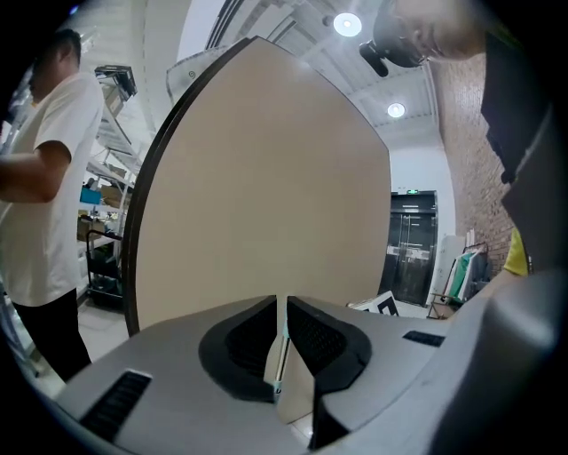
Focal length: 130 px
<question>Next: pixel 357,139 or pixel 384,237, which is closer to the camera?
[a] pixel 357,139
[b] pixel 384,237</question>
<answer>a</answer>
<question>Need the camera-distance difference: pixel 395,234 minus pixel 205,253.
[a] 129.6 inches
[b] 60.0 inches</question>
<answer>a</answer>
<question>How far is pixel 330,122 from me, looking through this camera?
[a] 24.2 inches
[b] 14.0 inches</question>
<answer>b</answer>
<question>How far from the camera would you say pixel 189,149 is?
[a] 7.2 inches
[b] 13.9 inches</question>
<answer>a</answer>
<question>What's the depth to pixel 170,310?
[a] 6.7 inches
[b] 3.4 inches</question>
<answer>a</answer>
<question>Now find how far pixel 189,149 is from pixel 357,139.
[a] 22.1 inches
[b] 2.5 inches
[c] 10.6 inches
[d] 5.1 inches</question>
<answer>a</answer>
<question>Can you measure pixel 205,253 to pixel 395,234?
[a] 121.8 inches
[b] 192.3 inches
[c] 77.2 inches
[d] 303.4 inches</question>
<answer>b</answer>
